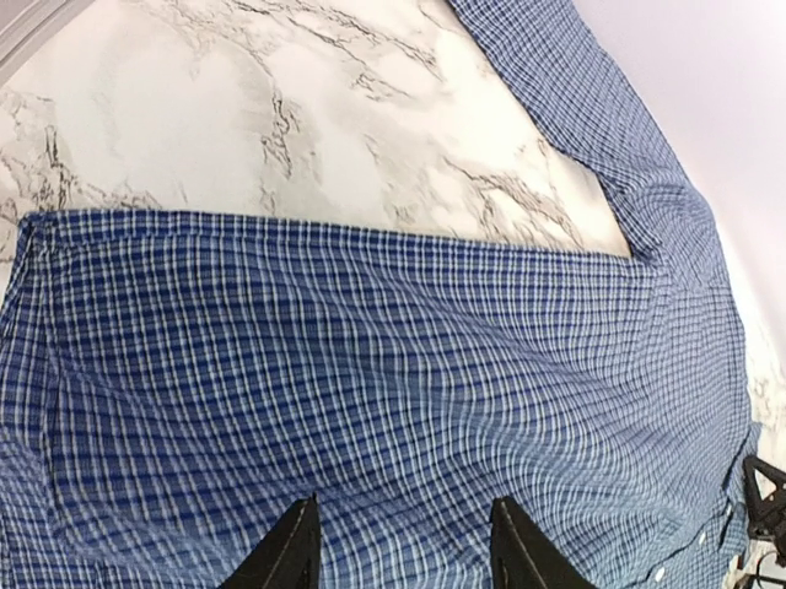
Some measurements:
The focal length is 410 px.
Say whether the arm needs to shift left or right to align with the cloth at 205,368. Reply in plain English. To bring the tool in line with the cloth at 205,368, nudge it left.
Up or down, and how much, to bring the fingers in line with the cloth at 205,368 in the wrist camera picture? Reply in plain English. In the tool frame, the cloth at 205,368's up/down displacement from the approach line is 8 mm up.
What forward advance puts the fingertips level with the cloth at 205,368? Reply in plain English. Along where the gripper points, the separation between its tips and the cloth at 205,368 is 53 mm.
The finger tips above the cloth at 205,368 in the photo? No.
